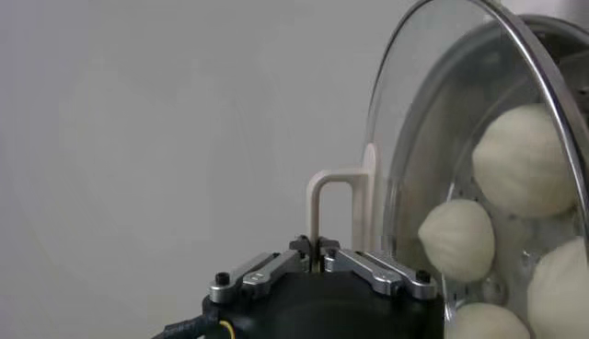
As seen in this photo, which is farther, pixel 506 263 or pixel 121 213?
pixel 121 213

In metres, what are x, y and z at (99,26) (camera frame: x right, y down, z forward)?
(-0.340, -0.251, 0.515)

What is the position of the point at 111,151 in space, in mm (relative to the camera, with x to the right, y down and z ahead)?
(-326, -37, 526)

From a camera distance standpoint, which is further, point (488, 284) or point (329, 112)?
point (329, 112)

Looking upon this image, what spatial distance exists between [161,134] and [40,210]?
0.835ft

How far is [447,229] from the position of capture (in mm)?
270

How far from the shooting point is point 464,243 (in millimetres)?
258

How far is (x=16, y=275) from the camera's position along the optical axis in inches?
21.00

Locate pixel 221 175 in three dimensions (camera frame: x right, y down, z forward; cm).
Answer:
(-13.6, 0.5, 54.1)

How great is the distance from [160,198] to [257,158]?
0.188m

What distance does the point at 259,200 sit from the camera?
54.5 cm

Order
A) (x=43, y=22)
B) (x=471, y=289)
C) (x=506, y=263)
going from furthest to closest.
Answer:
(x=43, y=22), (x=471, y=289), (x=506, y=263)

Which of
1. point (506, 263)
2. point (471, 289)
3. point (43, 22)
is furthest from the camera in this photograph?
point (43, 22)

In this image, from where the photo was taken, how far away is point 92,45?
1.689 feet

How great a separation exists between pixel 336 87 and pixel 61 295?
2.036ft

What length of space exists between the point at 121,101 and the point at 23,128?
0.166 meters

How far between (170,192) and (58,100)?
0.796 ft

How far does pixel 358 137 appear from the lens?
544mm

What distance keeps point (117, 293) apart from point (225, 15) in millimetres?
539

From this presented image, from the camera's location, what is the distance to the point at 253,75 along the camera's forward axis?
0.537 metres

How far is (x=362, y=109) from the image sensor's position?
54.1 centimetres

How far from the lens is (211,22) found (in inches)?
20.97

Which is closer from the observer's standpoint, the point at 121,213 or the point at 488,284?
the point at 488,284
